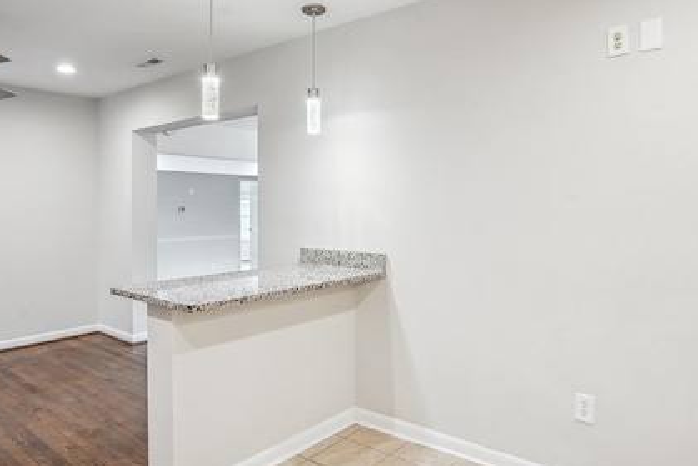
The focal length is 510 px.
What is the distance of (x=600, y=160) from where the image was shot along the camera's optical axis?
2.26 metres

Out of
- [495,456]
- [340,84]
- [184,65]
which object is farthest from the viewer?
[184,65]

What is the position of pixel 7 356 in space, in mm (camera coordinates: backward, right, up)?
(-4476, -3078, -1114)

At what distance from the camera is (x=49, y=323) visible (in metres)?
4.97

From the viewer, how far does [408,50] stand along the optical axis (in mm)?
2830

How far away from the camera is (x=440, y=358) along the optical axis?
2.80 meters

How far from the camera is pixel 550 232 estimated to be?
2410mm

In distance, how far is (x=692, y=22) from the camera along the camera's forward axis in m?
2.03

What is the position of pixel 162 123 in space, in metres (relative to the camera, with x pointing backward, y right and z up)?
(-4.46, -1.69, 0.98)

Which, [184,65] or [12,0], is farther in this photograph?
[184,65]

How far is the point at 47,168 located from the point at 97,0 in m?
2.81

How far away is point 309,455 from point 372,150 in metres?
1.74

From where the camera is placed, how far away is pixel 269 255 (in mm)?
3572

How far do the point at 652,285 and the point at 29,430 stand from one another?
3454 millimetres

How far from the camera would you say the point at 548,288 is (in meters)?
2.42

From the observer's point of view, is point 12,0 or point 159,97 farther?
point 159,97

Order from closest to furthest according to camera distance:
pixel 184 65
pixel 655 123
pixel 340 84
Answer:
pixel 655 123, pixel 340 84, pixel 184 65

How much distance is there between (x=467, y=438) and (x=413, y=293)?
2.62 feet

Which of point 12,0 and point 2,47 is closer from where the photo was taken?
point 12,0

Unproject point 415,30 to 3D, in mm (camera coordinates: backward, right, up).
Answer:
(-2801, 367, 1131)

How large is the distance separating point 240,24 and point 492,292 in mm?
2156

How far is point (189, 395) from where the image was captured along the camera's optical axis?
7.34ft

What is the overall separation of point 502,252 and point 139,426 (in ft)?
7.87
